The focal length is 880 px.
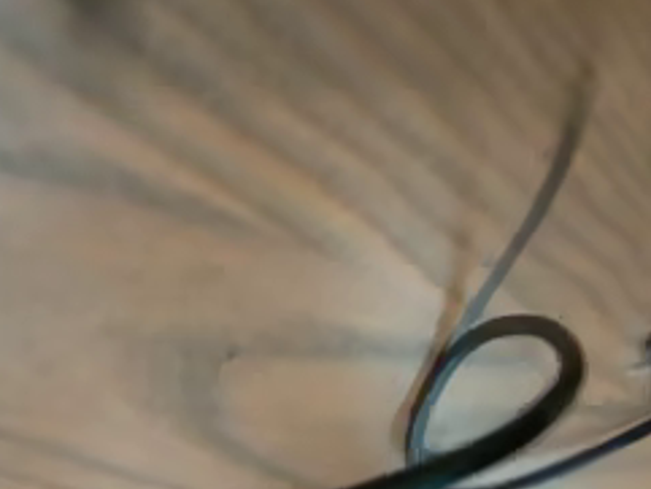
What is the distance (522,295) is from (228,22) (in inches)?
4.62

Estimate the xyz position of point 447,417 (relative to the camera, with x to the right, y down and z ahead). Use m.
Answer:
(0.035, 0.050, 0.253)

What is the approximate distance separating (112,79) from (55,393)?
0.262ft

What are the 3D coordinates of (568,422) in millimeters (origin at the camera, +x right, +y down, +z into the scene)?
(80, 59, 290)

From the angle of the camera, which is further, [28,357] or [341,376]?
[341,376]

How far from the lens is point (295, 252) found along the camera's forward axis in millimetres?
169

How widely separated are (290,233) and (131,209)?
32mm

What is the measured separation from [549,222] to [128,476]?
11.8 centimetres

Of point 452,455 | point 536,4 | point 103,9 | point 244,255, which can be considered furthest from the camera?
point 452,455

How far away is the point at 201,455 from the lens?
21.9cm

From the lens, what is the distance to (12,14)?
0.111m

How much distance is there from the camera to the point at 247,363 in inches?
7.60

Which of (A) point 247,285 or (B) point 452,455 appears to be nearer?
(A) point 247,285

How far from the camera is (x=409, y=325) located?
0.672 feet

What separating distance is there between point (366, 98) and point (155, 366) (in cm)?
7.5

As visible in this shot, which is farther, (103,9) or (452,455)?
(452,455)

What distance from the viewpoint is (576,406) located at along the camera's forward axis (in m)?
0.280

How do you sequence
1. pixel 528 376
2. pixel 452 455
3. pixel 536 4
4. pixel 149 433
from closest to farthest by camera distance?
1. pixel 536 4
2. pixel 149 433
3. pixel 528 376
4. pixel 452 455

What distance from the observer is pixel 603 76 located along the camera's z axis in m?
0.161

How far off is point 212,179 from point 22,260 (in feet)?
0.113

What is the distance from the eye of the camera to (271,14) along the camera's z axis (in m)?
0.125

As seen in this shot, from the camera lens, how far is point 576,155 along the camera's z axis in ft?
0.579

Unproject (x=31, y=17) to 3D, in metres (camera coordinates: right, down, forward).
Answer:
(-0.038, -0.029, 0.112)
